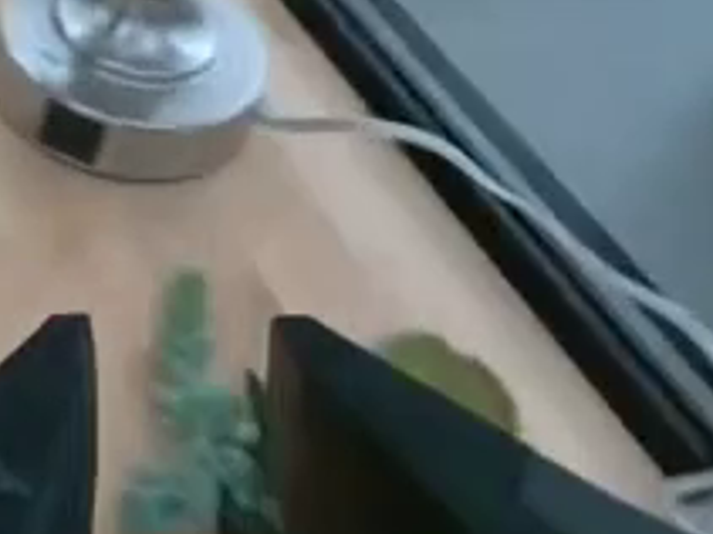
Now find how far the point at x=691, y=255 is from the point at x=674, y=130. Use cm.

around 36.6 cm

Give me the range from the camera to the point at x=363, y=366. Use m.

around 0.096 m

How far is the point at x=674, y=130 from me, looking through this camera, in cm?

around 236.9 cm

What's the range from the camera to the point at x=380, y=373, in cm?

around 9.5 cm

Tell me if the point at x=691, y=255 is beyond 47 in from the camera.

yes

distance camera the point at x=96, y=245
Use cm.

around 43.6 cm

